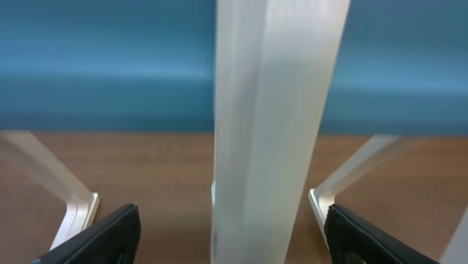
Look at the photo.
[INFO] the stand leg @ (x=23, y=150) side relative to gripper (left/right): left
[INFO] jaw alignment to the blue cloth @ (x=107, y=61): 0.039 m left, 0.059 m up
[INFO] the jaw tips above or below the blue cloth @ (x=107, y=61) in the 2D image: below
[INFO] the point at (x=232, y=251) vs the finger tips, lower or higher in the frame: lower
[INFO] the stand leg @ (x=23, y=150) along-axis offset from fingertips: 0.067 m
